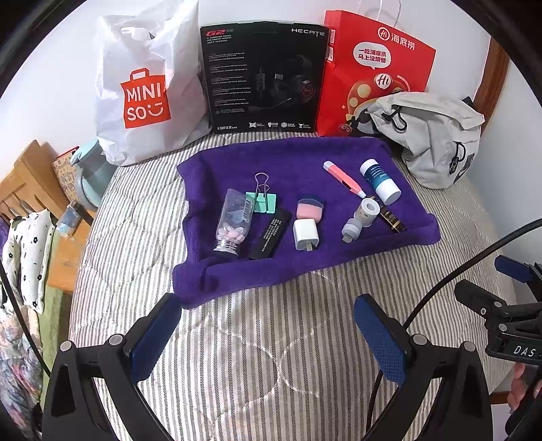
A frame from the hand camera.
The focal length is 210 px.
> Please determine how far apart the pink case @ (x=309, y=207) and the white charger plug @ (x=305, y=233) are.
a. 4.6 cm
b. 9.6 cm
a
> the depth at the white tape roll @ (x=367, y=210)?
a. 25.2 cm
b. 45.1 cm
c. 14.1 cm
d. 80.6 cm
a
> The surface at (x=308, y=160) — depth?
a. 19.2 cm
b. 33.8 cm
b
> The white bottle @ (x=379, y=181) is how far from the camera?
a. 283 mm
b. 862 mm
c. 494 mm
a
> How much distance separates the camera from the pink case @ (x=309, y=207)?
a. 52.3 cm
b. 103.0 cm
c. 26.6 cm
c
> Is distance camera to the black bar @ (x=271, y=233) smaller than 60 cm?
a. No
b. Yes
b
